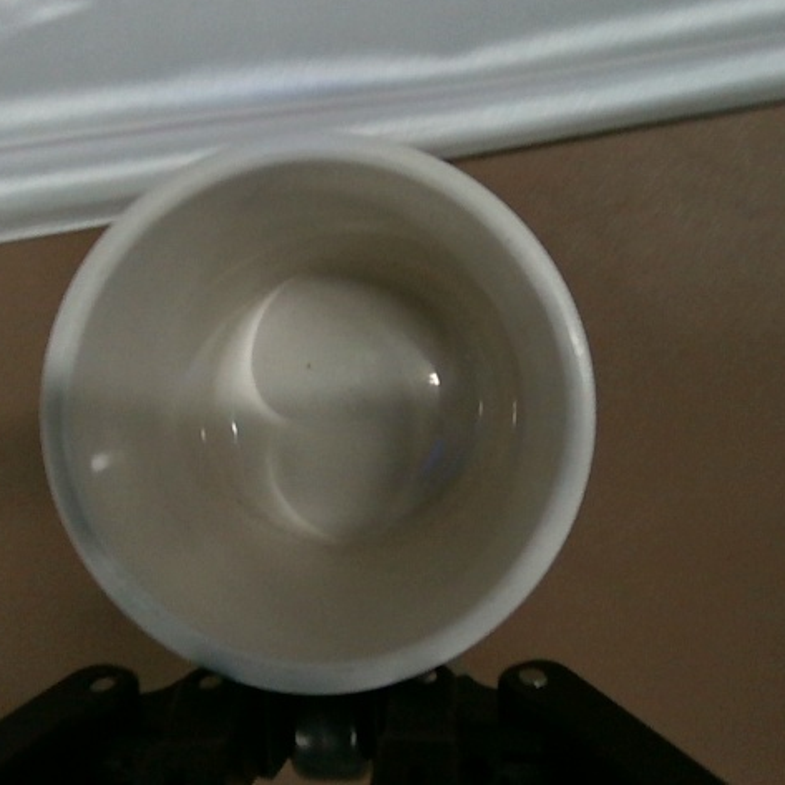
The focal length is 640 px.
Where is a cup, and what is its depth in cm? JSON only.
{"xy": [319, 385], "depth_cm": 18.1}
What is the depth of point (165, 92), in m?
0.184
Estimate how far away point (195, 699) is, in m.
0.109
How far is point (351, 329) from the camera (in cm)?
18.0
